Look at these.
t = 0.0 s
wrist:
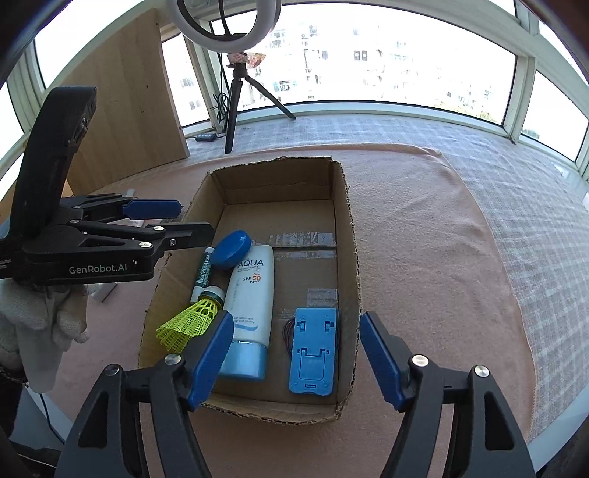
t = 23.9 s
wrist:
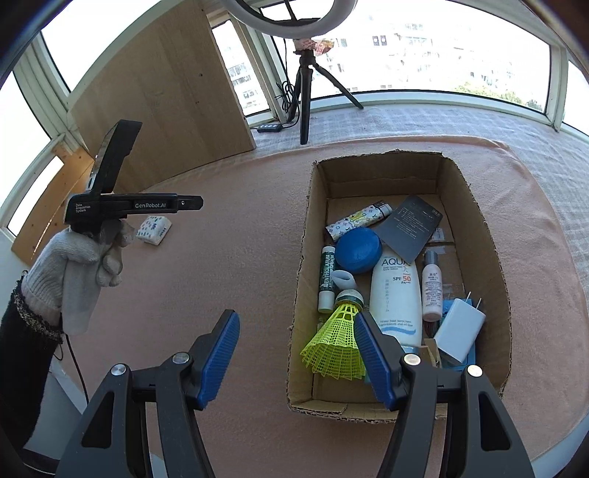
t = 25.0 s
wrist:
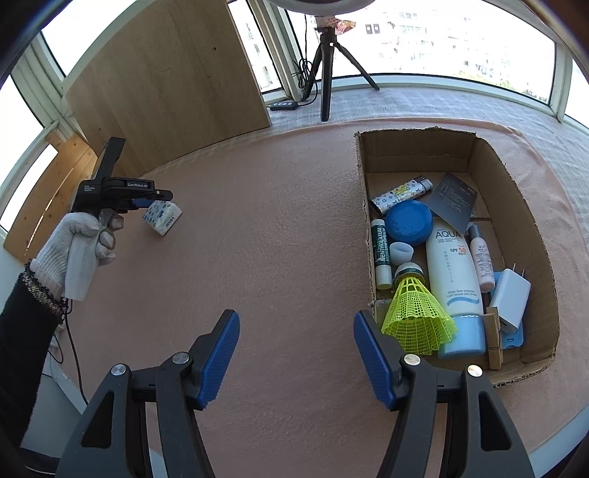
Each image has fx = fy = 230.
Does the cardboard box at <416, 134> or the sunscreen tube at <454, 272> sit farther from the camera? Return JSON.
{"answer": "cardboard box"}
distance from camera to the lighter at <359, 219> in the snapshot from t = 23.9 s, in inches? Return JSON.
{"answer_in": 9.8}
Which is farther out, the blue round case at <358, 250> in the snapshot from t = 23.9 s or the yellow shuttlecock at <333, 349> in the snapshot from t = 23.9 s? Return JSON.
{"answer": "blue round case"}
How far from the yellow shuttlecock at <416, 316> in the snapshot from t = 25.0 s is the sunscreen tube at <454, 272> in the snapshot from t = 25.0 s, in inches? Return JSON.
{"answer_in": 2.6}
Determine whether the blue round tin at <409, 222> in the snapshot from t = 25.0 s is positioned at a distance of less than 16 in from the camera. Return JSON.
{"answer": true}
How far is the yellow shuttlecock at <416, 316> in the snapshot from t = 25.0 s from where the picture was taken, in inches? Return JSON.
{"answer_in": 5.0}
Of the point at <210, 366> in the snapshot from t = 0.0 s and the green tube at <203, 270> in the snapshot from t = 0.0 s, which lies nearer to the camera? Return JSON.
{"answer": "point at <210, 366> in the snapshot from t = 0.0 s"}
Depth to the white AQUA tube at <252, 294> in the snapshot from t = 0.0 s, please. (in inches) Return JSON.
{"answer_in": 7.7}
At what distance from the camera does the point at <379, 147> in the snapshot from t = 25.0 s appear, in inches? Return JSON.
{"answer_in": 9.3}
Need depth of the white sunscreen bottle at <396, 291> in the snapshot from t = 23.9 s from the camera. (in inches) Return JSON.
{"answer_in": 7.1}
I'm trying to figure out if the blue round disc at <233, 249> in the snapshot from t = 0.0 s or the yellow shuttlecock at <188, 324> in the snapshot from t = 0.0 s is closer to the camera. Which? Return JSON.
{"answer": "yellow shuttlecock"}
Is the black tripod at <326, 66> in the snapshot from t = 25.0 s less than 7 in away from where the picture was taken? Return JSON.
{"answer": false}
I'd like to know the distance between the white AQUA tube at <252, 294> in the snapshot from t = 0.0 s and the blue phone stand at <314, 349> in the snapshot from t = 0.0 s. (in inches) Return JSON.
{"answer_in": 2.8}
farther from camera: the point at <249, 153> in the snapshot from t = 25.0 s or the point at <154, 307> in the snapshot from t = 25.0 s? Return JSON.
{"answer": "point at <249, 153> in the snapshot from t = 25.0 s"}
